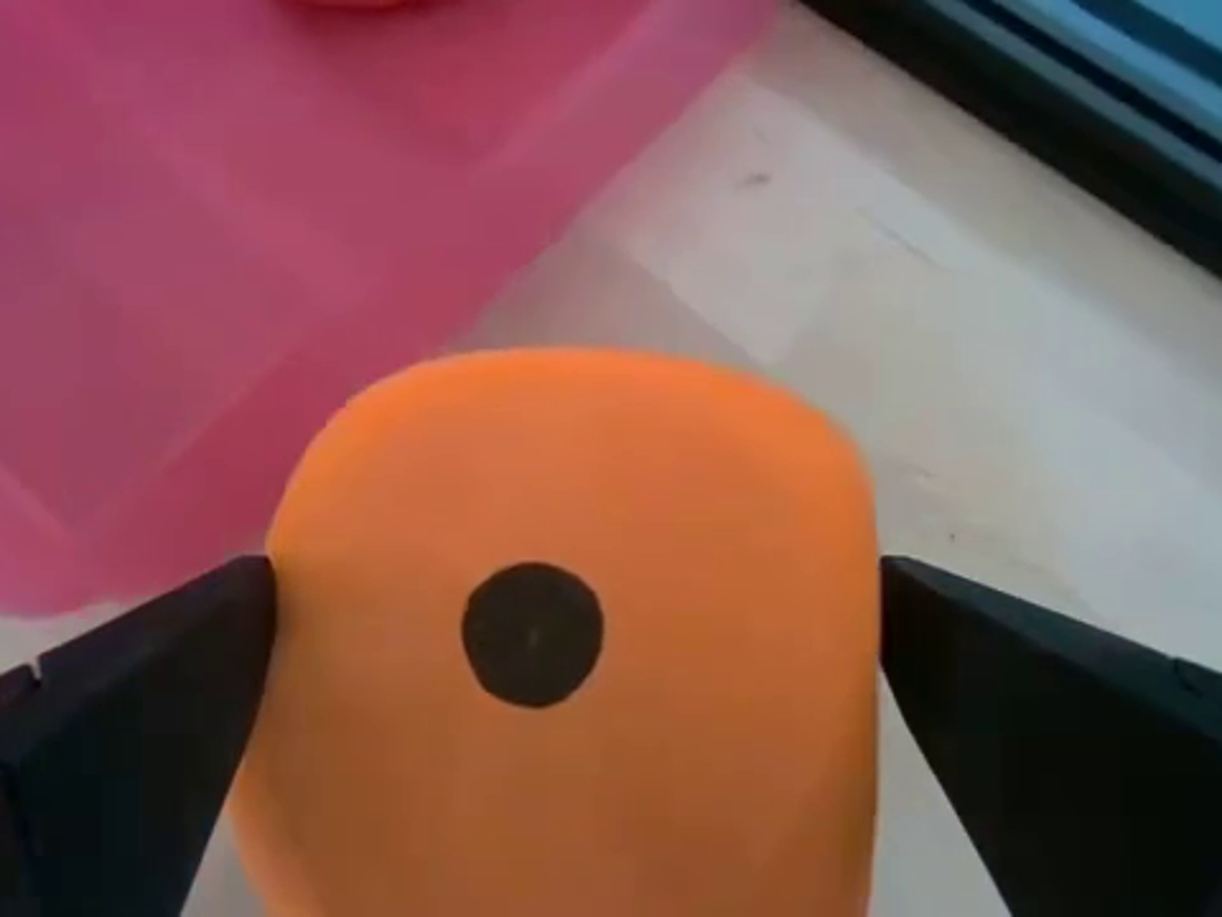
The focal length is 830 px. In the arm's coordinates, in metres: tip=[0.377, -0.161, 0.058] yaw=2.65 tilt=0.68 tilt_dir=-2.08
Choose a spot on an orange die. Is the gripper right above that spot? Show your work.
Orange die: pixel (574, 612)
Where the gripper would land: (578, 605)
Error right in the picture ≈ -0.001 m
Error up in the picture ≈ 0.000 m
Picture right, in the arm's axes = (cos(yaw), sin(yaw)) = (cos(2.65), sin(2.65)) = (-0.882, 0.472)
Picture up, in the arm's axes = (-sin(yaw), cos(yaw)) = (-0.472, -0.882)
Move = error right × picture right + error up × picture up = -0.001 × (-0.882, 0.472) + 0.000 × (-0.472, -0.882) = (0.001, 0.000) m
New position = tip + move = (0.377, -0.161) + (0.001, 0.000) = (0.378, -0.161) m
Distance to move = √(0.001² + 0.000²) = 0.001 m
Lined up (within 0.02 m)? 0.001 < 0.02, so yes
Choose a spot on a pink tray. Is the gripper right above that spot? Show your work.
Pink tray: pixel (182, 284)
Where the gripper would land: (578, 605)
Error right in the picture ≈ -0.089 m
Error up in the picture ≈ 0.087 m
Picture right, in the arm's axes = (cos(yaw), sin(yaw)) = (cos(2.65), sin(2.65)) = (-0.882, 0.472)
Picture up, in the arm's axes = (-sin(yaw), cos(yaw)) = (-0.472, -0.882)
Move = error right × picture right + error up × picture up = -0.089 × (-0.882, 0.472) + 0.087 × (-0.472, -0.882) = (0.037, -0.119) m
New position = tip + move = (0.377, -0.161) + (0.037, -0.119) = (0.414, -0.280) m
Distance to move = √(0.037² + (-0.119)²) = 0.125 m
Lined up (within 0.02 m)? 0.125 ≥ 0.02, so no
